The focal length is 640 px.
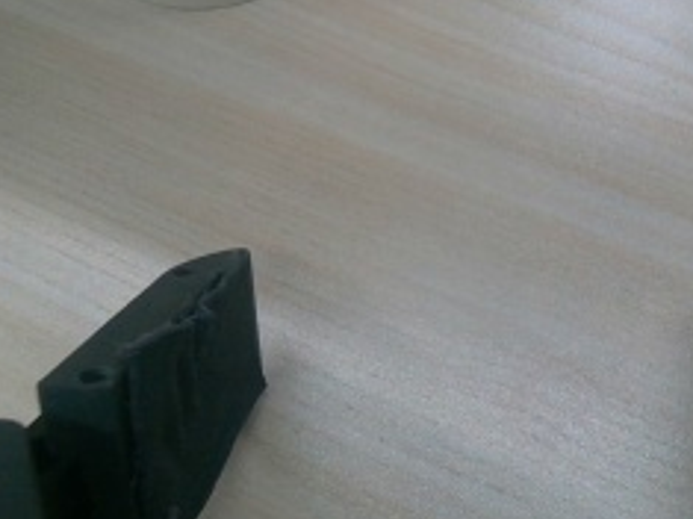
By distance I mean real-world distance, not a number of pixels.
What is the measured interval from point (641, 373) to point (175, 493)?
0.08 m

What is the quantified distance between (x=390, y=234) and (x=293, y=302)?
23 mm

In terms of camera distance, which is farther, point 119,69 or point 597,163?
point 119,69

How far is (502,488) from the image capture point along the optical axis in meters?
0.10

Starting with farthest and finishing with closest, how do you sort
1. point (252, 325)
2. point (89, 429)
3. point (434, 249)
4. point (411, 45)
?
point (411, 45), point (434, 249), point (252, 325), point (89, 429)

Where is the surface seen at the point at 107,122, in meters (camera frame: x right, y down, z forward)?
(-0.050, -0.030, 0.147)

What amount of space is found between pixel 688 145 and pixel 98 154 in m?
0.12

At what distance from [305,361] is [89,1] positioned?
109 millimetres

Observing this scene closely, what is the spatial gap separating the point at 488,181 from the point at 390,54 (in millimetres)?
40

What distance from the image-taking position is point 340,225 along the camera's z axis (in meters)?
0.13

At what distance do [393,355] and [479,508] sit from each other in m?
0.03

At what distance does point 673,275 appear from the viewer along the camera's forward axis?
0.11 metres

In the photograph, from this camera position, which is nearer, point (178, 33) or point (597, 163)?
point (597, 163)

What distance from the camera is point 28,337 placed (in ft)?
0.41

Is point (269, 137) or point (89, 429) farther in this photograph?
point (269, 137)

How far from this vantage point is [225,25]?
15.6cm

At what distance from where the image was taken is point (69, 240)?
135 mm

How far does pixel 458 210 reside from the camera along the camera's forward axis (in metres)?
0.13

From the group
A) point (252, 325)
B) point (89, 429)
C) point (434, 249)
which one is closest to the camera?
point (89, 429)

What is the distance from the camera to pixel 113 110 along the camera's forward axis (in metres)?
0.15

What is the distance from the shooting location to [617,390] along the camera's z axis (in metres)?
0.11

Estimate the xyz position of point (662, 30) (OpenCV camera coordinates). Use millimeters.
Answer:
(74, -54, 139)

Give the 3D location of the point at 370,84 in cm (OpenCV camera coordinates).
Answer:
(0.6, -3.9, 14.3)
